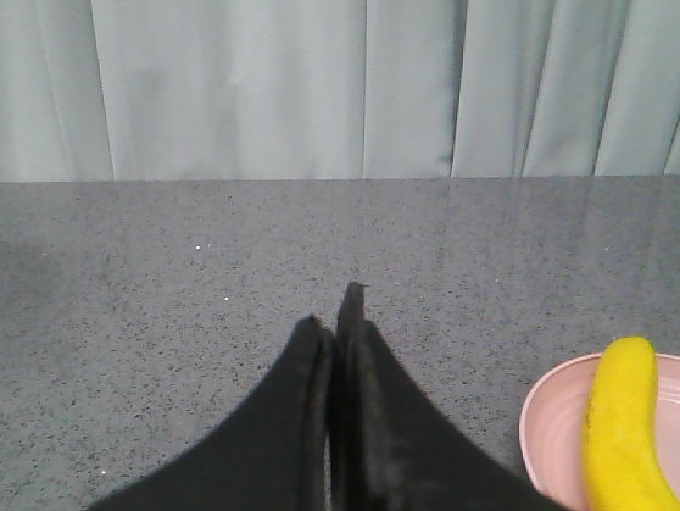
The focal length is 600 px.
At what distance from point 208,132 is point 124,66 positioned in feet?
0.389

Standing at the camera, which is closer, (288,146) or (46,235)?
(46,235)

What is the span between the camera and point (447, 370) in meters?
0.446

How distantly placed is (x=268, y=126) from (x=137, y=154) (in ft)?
0.547

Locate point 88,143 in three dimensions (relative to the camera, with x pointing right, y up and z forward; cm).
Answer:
(-30.8, 13.8, 73.2)

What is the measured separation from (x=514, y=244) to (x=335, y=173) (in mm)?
258

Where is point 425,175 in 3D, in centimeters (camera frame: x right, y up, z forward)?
(11.2, 10.5, 77.6)

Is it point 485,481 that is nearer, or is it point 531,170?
point 485,481

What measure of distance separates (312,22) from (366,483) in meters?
0.677

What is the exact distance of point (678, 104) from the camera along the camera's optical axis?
2.448ft

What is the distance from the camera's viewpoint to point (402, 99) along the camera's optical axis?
72.0cm

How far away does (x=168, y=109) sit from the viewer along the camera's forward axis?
0.711m

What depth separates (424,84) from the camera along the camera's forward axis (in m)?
0.713

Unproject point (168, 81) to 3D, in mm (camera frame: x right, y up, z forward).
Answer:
(-200, 204, 694)

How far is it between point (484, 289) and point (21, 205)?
0.528 meters

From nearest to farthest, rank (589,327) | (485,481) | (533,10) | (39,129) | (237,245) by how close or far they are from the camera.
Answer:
(485,481), (589,327), (237,245), (533,10), (39,129)

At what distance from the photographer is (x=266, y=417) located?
7.5cm

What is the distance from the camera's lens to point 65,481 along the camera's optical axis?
0.360m

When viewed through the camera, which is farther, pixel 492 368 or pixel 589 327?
pixel 589 327

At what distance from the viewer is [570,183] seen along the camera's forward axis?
764 millimetres

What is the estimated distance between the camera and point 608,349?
400mm

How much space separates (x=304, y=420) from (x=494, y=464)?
0.077 ft

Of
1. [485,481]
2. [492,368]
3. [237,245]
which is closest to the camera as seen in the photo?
[485,481]
